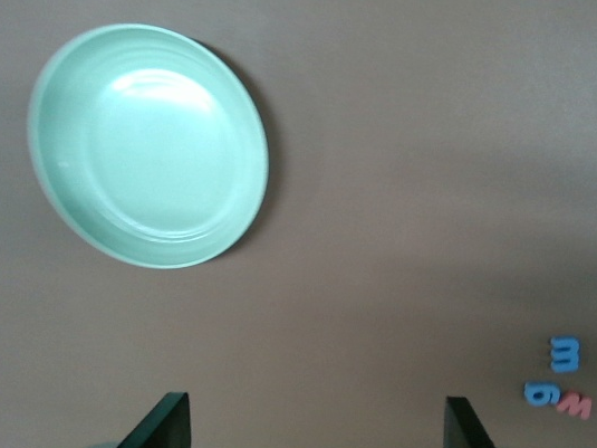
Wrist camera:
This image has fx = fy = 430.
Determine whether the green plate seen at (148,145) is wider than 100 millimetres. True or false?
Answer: True.
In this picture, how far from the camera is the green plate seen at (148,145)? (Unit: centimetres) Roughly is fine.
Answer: Roughly 38 centimetres.
